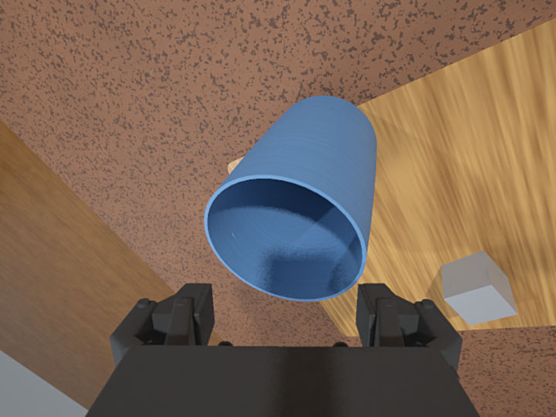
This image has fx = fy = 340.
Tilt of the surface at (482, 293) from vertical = 90 degrees
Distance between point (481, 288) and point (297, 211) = 16 centimeters
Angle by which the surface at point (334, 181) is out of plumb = 1 degree
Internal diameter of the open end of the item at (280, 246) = 9 centimeters
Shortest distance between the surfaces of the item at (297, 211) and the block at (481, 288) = 12 centimeters
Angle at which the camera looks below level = 48 degrees
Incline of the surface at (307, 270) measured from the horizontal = 89 degrees
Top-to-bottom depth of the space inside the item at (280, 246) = 12 centimeters
